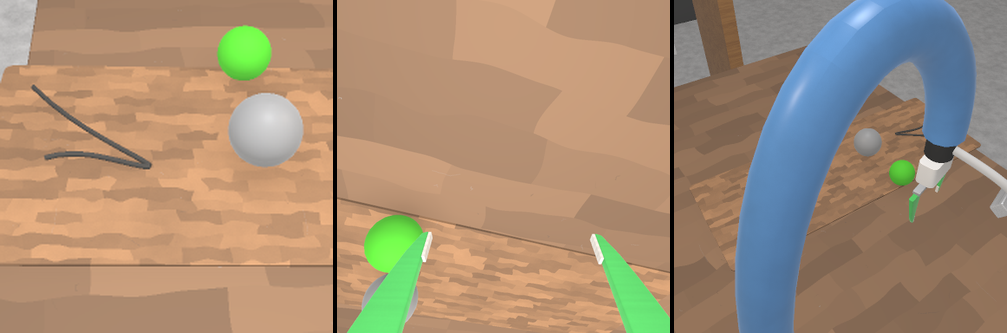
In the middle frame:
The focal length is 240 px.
**Question:** What distance separates the surface at x=633, y=29 from the camera in m?
**Answer:** Depth: 0.162 meters.

**Question:** whether the surface at x=530, y=277 is farther from the viewer than the ball at x=390, y=240
Yes or no?
**Answer:** Yes.

**Question:** Along the viewing direction, how far away is the surface at x=384, y=140 in m?
**Answer:** Close to 0.212 meters.

**Question:** Depth of the surface at x=605, y=47 from the viewer in m?
**Answer:** Maybe 0.168 meters.

**Question:** Need depth of the surface at x=561, y=113 from the camera. I need it in m.
**Answer:** Estimated at 0.198 meters.

**Question:** What is the distance between the camera and the surface at x=515, y=43 in m?
**Answer:** 0.167 meters from the camera.

**Question:** i need the depth for the surface at x=499, y=62
I need it in m.
**Answer:** It's 0.174 meters away.

